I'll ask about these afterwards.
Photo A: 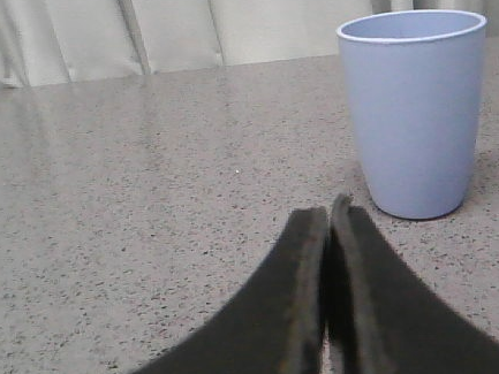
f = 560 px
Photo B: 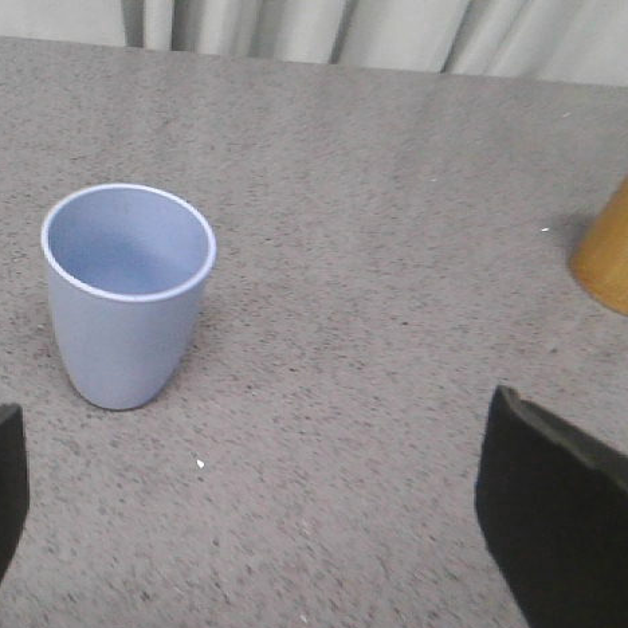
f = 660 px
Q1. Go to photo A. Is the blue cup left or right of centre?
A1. right

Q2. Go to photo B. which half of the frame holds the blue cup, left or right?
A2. left

